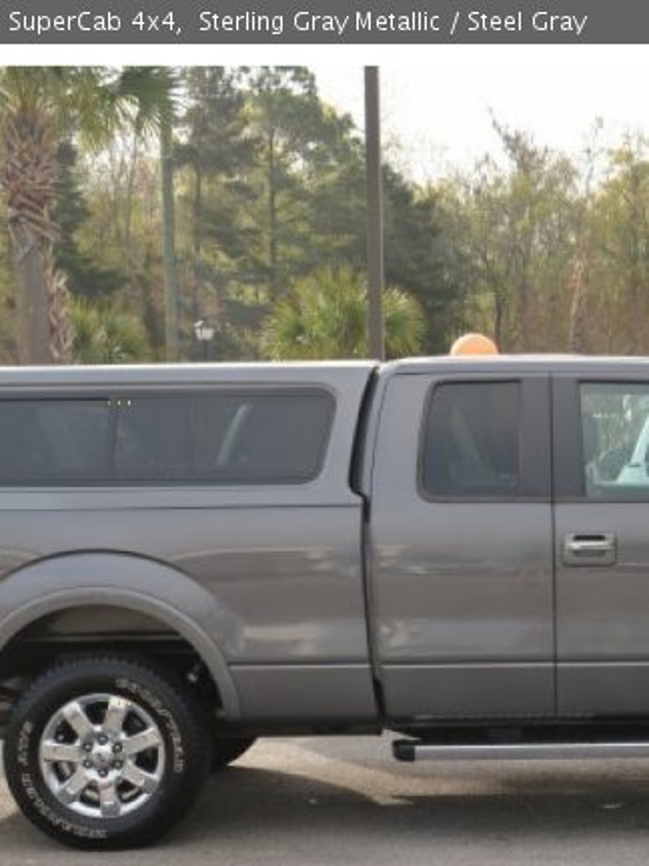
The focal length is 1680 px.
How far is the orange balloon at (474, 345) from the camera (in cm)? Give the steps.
Edge pixels: (448, 350), (499, 349)
Actual span ≈ 38.1 cm
Span in pixels = sqrt((499 - 448)^2 + (350 - 349)^2) = 51 px
Depth = focal length * actual span / span in pixels = 1680 * 38.1 / 51 = 1255.1 cm
